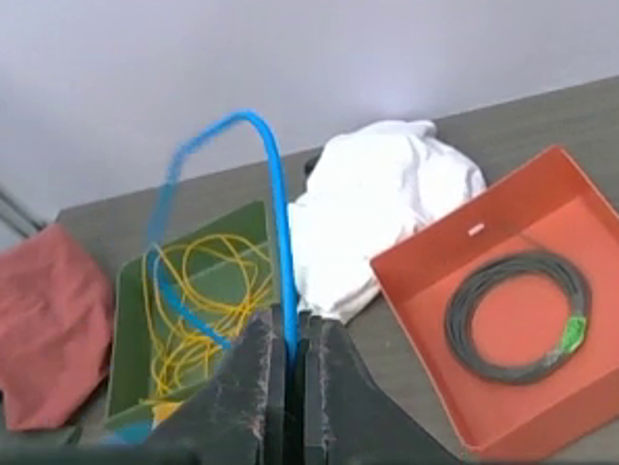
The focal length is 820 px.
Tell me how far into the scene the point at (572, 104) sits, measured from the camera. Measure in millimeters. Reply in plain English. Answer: The picture puts the point at (572, 104) at a depth of 760 mm.
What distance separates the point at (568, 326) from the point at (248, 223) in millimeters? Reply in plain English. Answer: From the point at (568, 326) to the point at (248, 223) it is 342 mm.
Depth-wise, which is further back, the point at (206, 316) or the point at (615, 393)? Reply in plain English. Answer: Looking at the point at (206, 316) and the point at (615, 393), the one further back is the point at (206, 316).
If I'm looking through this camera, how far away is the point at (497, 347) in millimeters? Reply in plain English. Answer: The point at (497, 347) is at a depth of 643 mm.
